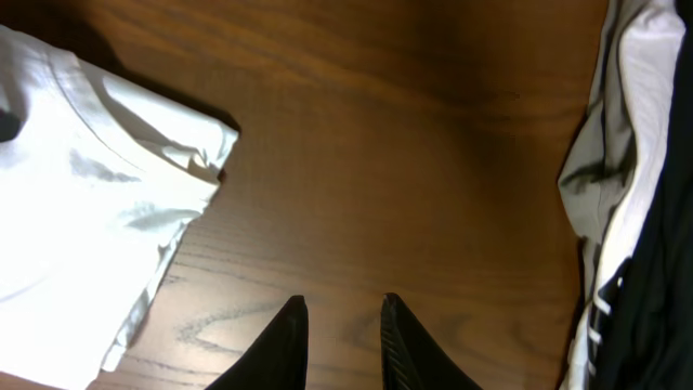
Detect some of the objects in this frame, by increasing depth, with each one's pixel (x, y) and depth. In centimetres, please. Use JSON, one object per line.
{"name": "white cloth", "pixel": [104, 176], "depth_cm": 24.0}
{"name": "white cloth", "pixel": [650, 46], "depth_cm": 31.7}
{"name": "black cloth", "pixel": [648, 334], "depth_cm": 33.7}

